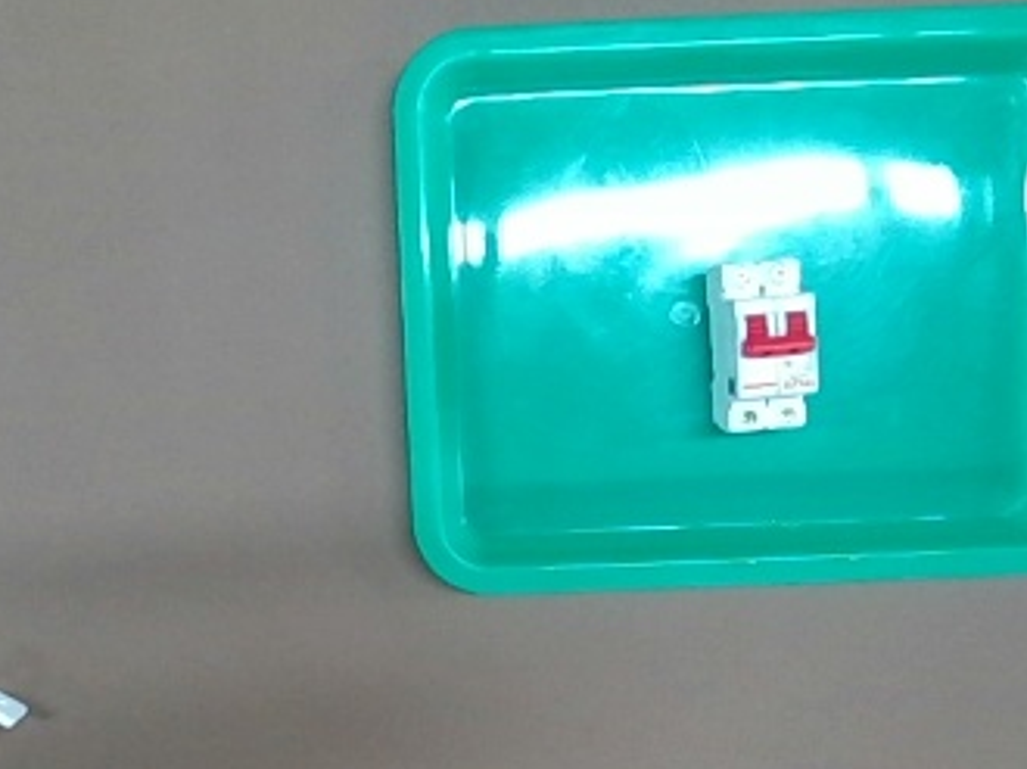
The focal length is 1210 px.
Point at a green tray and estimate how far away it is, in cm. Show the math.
Pixel: (928, 154)
Edge pixels: (753, 16), (776, 579)
Size in the image = sqrt((776 - 753)**2 + (579 - 16)**2) = 563 px
True size ~ 26.2 cm
Depth = focal length * true size / size in the image = 1210 * 26.2 / 563 = 56.3 cm
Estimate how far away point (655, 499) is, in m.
0.608
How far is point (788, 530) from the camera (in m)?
0.603
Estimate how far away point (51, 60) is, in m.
0.579
